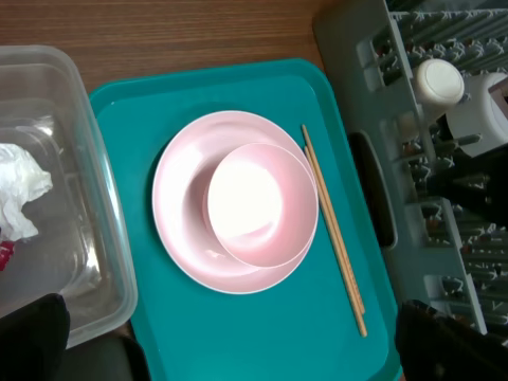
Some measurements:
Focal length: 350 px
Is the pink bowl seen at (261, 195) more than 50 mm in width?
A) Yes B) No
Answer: A)
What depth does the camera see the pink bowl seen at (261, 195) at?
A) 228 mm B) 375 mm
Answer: B)
